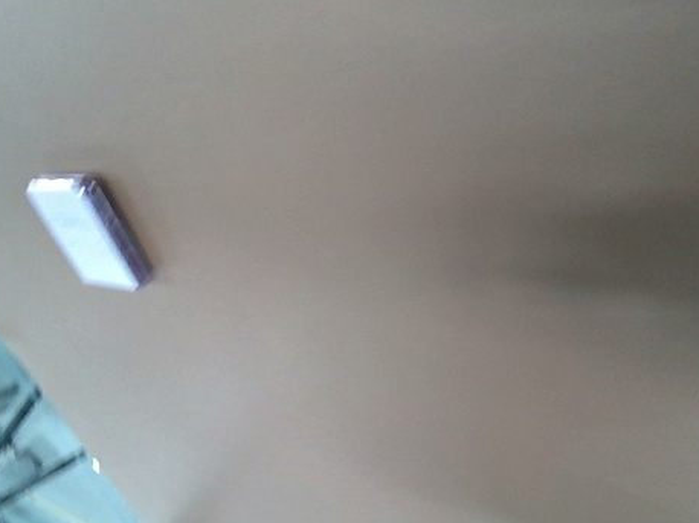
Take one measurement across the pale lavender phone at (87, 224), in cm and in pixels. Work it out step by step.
Real span: about 9.4 cm
Endpoints: (55, 175), (130, 290)
Span in pixels = sqrt((130 - 55)^2 + (290 - 175)^2) = 137 px
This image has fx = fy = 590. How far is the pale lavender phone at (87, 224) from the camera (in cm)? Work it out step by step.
Distance from the camera = focal length * real span / span in pixels = 590 * 9.4 / 137 = 40.5 cm
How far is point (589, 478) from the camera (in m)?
0.35
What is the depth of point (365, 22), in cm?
24.1
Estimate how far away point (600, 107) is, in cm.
21.8
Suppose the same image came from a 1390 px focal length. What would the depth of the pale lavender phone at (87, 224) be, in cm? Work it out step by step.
Distance from the camera = focal length * real span / span in pixels = 1390 * 9.4 / 137 = 95.4 cm
